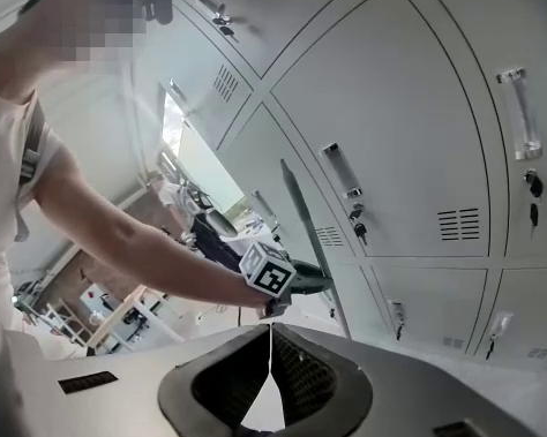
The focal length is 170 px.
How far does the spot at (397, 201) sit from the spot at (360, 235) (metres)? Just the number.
0.093
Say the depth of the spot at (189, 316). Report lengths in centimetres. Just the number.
227.2
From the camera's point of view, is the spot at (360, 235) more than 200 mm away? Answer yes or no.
yes
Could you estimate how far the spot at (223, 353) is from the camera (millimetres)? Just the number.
63
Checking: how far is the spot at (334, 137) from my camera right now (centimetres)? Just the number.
27.3
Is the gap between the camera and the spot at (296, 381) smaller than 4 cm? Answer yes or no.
no
